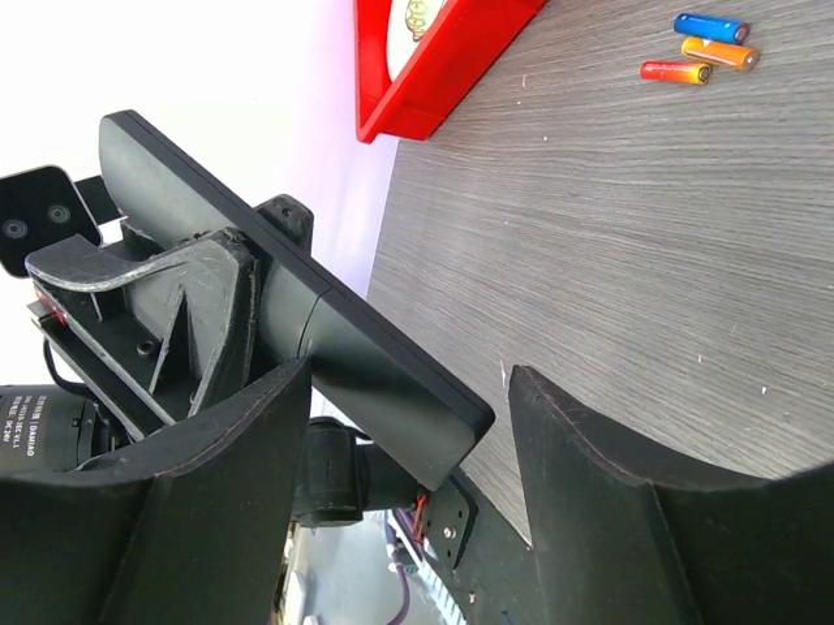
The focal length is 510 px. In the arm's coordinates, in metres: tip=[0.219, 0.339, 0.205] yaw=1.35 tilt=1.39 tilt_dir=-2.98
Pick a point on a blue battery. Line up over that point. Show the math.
Blue battery: at (717, 29)
Spot straight below the gripper: (409, 373)
Offset right in the picture ≈ 0.014 m
Offset up in the picture ≈ 0.192 m
Picture right, in the arm's axes = (cos(yaw), sin(yaw)) = (cos(1.35), sin(1.35)) = (0.219, 0.976)
Picture up, in the arm's axes = (-sin(yaw), cos(yaw)) = (-0.976, 0.219)
Move = offset right × picture right + offset up × picture up = 0.014 × (0.219, 0.976) + 0.192 × (-0.976, 0.219) = (-0.184, 0.056) m
New position = tip + move = (0.219, 0.339) + (-0.184, 0.056) = (0.035, 0.395) m
Length of the move = √((-0.184)² + 0.056²) = 0.192 m
Lined up before moving (within 0.02 m)? 0.192 ≥ 0.02, so no
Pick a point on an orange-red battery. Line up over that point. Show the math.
Orange-red battery: at (653, 70)
Spot straight below the gripper: (409, 373)
Offset right in the picture ≈ -0.024 m (as if seen from straight overhead; perspective puts the point's pixel right of the landing spot)
Offset up in the picture ≈ 0.194 m
Picture right, in the arm's axes = (cos(yaw), sin(yaw)) = (cos(1.35), sin(1.35)) = (0.219, 0.976)
Picture up, in the arm's axes = (-sin(yaw), cos(yaw)) = (-0.976, 0.219)
Move = offset right × picture right + offset up × picture up = -0.024 × (0.219, 0.976) + 0.194 × (-0.976, 0.219) = (-0.195, 0.019) m
New position = tip + move = (0.219, 0.339) + (-0.195, 0.019) = (0.024, 0.358) m
Length of the move = √((-0.195)² + 0.019²) = 0.196 m
Lined up before moving (within 0.02 m)? 0.196 ≥ 0.02, so no
